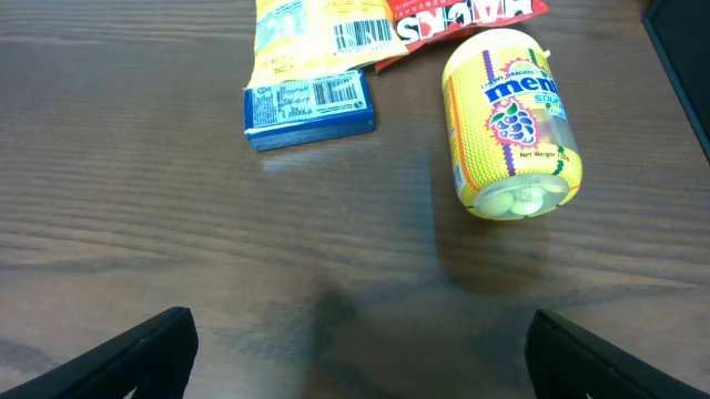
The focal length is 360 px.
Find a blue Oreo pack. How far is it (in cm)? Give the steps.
Position in the image: (308, 110)
Edges: (244, 121), (369, 99)
Size in the image = √((369 - 244)² + (121 - 99)²) = 127 px
Actual size ≈ 7.6 cm
Distance = focal length × actual size / size in the image = 360 × 7.6 / 127 = 21.5 cm
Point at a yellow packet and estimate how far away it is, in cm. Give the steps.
Position in the image: (322, 37)
Edges: (255, 43), (403, 43)
Size in the image = 403 - 255 = 148 px
Actual size ≈ 10.1 cm
Distance = focal length × actual size / size in the image = 360 × 10.1 / 148 = 24.6 cm
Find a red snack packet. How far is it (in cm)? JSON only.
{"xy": [429, 20], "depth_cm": 24.2}
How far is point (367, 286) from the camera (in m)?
0.18
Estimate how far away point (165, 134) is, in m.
0.24
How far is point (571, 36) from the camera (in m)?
0.26
